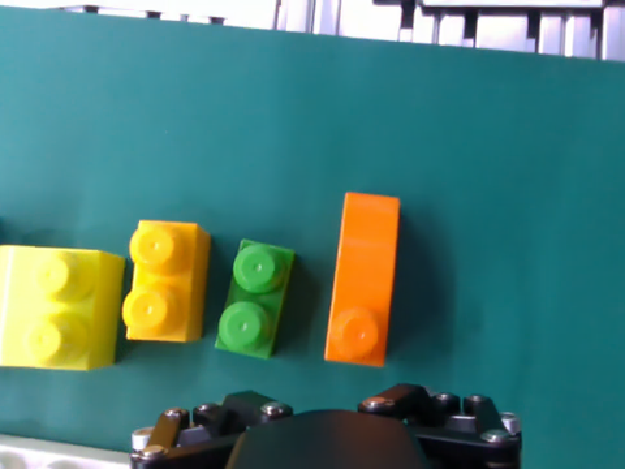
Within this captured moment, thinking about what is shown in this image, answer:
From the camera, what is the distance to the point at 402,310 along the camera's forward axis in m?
0.35

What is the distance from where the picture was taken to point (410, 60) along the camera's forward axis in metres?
0.37

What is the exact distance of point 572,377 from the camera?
340 millimetres

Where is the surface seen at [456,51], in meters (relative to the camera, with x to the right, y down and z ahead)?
(0.090, -0.115, 0.369)

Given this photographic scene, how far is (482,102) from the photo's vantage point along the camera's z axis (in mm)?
365

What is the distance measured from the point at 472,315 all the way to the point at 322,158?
0.431ft

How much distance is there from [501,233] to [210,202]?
178 mm

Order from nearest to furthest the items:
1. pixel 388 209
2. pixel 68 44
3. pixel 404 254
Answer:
pixel 388 209, pixel 404 254, pixel 68 44

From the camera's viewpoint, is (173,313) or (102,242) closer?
(173,313)

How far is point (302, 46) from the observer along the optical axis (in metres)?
0.37

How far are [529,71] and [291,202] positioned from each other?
0.559 feet

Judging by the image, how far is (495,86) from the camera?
366mm

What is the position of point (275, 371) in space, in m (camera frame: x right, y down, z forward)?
(-0.022, 0.081, 0.345)

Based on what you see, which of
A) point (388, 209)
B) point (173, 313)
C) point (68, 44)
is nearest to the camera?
point (173, 313)

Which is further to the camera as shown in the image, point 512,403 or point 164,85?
point 164,85

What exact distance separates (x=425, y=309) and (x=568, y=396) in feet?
0.32

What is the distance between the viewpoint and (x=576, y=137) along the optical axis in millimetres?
360

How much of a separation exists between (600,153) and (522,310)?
4.32 inches

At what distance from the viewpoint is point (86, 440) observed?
34.2 cm

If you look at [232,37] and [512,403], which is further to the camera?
[232,37]

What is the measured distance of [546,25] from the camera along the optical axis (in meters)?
0.37

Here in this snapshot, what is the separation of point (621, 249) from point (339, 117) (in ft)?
0.62

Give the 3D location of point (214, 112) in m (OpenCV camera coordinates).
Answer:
(-0.061, -0.075, 0.368)
